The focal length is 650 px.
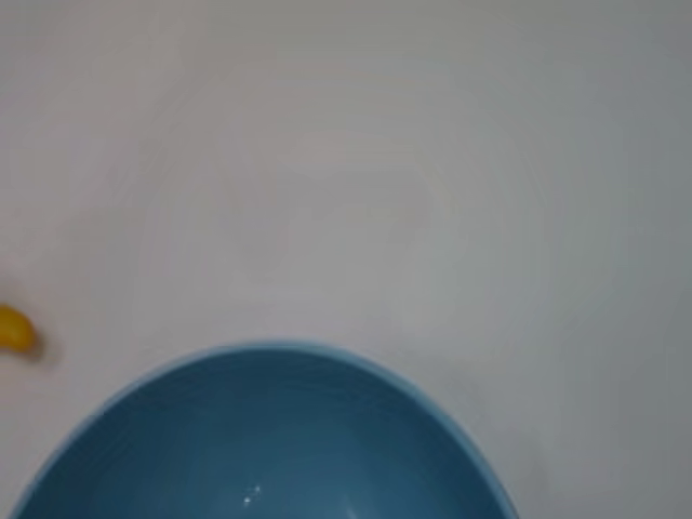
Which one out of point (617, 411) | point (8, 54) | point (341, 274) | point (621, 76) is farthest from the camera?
point (8, 54)

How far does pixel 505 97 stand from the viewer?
0.361 meters

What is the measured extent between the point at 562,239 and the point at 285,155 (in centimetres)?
15.2

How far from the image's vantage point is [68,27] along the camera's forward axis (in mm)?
458

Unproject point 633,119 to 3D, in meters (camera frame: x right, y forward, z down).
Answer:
(0.143, 0.339, -0.073)

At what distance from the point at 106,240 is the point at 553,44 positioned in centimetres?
27.0

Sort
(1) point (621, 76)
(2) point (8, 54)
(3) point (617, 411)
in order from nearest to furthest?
(3) point (617, 411) < (1) point (621, 76) < (2) point (8, 54)

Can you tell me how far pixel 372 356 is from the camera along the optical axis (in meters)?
0.278

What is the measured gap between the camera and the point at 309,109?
14.80 inches

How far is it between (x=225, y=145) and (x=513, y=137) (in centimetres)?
15.7

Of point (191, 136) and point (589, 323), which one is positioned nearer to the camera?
point (589, 323)

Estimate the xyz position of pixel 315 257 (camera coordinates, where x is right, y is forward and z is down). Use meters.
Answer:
(-0.018, 0.312, -0.002)

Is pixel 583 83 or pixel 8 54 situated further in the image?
pixel 8 54

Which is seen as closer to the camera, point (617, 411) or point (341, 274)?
point (617, 411)

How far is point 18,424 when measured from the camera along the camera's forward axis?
0.281 meters

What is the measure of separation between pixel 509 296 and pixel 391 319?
0.052m

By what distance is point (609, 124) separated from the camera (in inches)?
13.35

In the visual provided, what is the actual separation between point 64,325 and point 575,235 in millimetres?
241

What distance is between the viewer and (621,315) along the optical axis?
275 mm

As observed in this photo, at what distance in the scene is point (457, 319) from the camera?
28.3cm

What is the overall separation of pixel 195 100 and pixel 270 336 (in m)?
0.177

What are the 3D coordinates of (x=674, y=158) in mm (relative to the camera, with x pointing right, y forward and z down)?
(156, 321, -50)

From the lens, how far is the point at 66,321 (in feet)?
1.015
